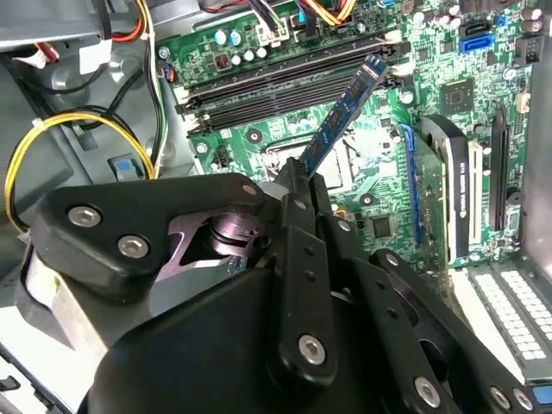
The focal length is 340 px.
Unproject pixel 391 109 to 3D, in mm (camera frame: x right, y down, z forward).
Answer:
(84, -68, 246)

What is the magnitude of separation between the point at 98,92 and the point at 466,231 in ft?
0.933

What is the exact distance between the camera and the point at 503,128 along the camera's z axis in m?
0.232

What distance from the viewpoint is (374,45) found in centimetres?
20.6

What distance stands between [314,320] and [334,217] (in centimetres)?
6.7

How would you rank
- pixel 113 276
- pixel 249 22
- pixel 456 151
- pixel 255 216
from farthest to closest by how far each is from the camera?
pixel 249 22, pixel 456 151, pixel 255 216, pixel 113 276

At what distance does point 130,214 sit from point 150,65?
0.630 feet

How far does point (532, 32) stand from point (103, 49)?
25.3 centimetres

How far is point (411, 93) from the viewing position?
23.9cm

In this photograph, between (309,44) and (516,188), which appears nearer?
(309,44)

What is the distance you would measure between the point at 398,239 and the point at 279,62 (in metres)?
0.180

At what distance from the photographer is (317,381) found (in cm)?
6.0

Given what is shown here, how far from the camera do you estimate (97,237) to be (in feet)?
0.231

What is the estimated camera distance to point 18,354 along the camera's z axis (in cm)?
18.9

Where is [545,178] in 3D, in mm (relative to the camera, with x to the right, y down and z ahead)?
(197, -18, 246)

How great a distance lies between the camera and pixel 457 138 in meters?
0.186

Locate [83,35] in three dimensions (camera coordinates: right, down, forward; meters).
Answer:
(-0.091, -0.080, 0.160)

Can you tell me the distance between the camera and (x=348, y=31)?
22.2 cm

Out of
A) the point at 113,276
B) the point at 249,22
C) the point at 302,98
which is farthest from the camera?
the point at 302,98

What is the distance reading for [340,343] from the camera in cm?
7.9

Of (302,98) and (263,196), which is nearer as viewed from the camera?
(263,196)

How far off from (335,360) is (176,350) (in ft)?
0.098

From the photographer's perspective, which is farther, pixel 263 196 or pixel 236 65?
pixel 236 65
